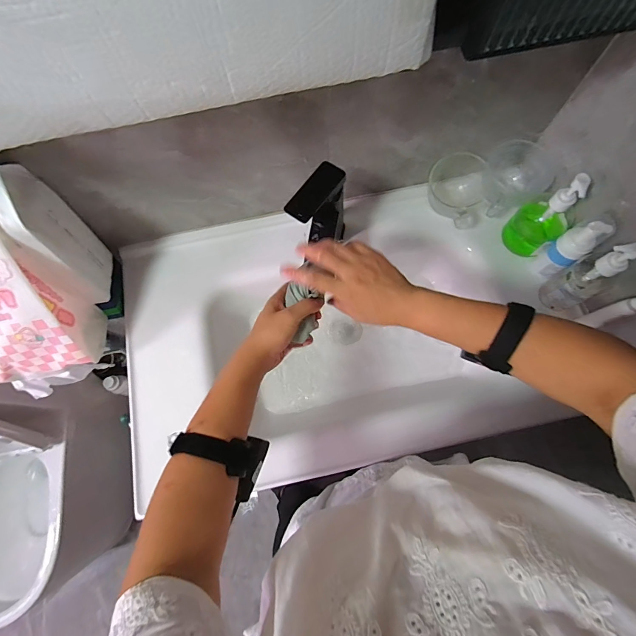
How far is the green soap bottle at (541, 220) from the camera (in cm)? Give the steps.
Endpoints: (502, 244), (591, 182)
Physical span ≈ 18.1 cm
Span in pixels = √((591 − 502)² + (244 − 182)²) = 108 px
Focal length ≈ 340 px
Depth = focal length × physical span / span in pixels = 340 × 18.1 / 108 = 57.0 cm
